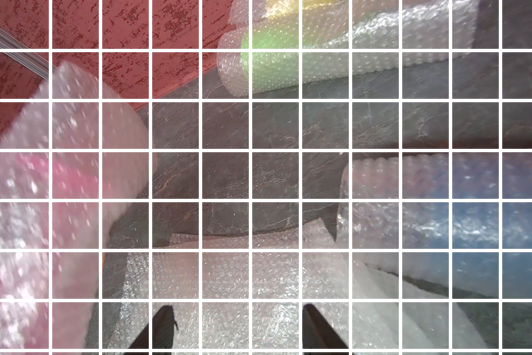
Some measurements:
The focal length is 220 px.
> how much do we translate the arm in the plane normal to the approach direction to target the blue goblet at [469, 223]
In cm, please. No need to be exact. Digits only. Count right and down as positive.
[14, -1]
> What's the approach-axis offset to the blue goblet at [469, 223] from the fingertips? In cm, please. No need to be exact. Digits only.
5
